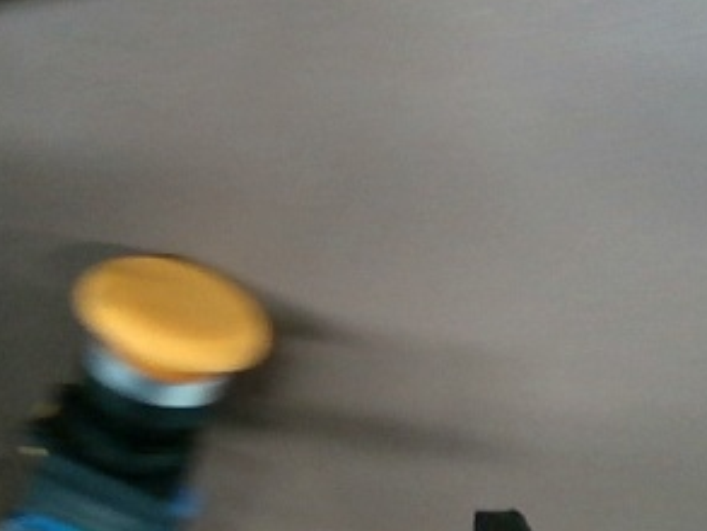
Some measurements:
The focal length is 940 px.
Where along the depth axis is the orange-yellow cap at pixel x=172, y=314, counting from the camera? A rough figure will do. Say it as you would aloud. Nineteen centimetres
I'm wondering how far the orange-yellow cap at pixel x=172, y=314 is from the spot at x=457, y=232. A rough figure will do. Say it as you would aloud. Six centimetres
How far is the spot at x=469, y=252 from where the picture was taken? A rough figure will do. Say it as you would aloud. Twenty centimetres
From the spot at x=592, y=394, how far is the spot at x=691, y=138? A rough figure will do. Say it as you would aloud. Six centimetres
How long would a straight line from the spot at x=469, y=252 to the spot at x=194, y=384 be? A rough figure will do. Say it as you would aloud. Six centimetres
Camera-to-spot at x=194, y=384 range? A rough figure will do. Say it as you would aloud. Nineteen centimetres
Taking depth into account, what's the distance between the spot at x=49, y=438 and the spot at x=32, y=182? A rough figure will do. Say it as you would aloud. Six centimetres
